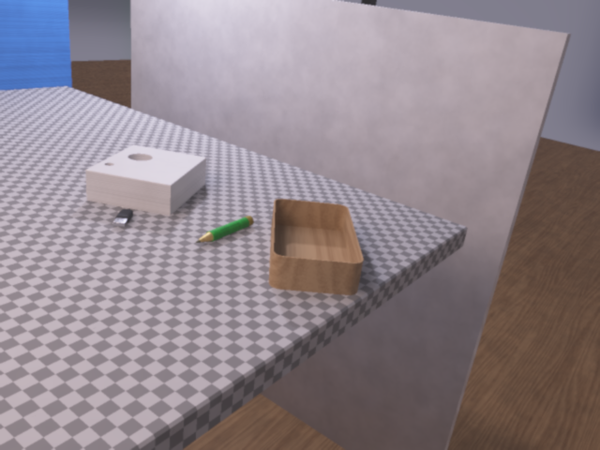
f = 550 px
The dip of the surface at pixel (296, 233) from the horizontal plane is 0 degrees.
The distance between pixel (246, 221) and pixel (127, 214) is 129 millimeters.
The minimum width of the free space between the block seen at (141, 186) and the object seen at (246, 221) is 71 millimeters.
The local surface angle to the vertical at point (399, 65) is 0 degrees.
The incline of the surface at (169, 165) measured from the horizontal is 0 degrees.
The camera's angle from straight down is 67 degrees.
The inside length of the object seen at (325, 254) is 143 millimeters.
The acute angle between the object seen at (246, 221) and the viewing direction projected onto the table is 32 degrees.
